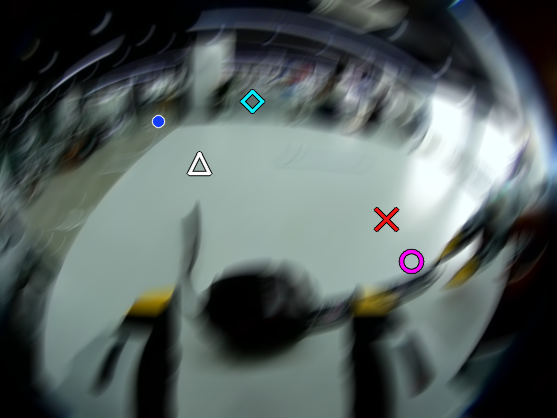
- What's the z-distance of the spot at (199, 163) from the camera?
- It's 43.2 cm away.
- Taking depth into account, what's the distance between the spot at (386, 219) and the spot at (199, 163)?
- Just about 45.4 cm.
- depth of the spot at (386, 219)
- 32.4 cm from the camera.
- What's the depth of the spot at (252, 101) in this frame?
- The camera is 147.1 cm from the spot at (252, 101).
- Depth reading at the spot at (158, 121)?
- 413.5 cm or so.
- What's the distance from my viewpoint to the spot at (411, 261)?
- It's 23.9 cm away.
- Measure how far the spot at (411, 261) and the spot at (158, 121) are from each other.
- Around 595.8 cm.
